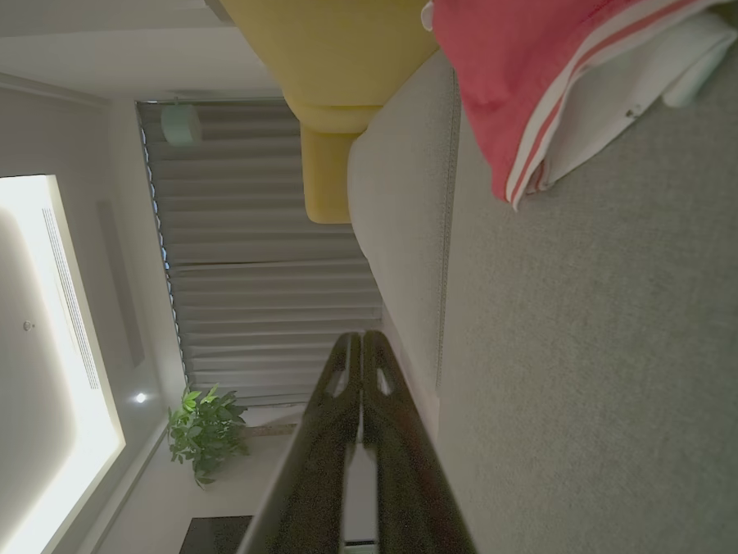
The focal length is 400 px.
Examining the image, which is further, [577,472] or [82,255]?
[82,255]

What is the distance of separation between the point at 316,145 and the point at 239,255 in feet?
4.982

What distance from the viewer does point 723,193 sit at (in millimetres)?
120

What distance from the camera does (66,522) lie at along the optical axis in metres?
2.459

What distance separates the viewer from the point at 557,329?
198 mm

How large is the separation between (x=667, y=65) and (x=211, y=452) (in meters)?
3.761

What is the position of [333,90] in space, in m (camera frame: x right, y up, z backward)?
(-0.101, 0.526, -1.186)

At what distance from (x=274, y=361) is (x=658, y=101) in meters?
4.176

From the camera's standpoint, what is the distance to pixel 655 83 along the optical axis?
14.2 centimetres

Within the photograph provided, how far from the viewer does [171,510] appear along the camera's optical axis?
9.334 ft

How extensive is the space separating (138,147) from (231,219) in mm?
953

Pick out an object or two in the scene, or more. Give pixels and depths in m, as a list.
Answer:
- potted plant [206,430]: 3.246 m

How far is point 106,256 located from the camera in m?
3.319

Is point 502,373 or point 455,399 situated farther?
point 455,399

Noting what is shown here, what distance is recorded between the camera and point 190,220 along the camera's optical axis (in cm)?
368.4

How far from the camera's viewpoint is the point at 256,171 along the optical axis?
3614 millimetres

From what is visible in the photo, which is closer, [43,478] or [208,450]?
[43,478]

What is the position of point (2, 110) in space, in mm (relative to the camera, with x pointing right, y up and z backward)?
(-2140, 978, -2297)
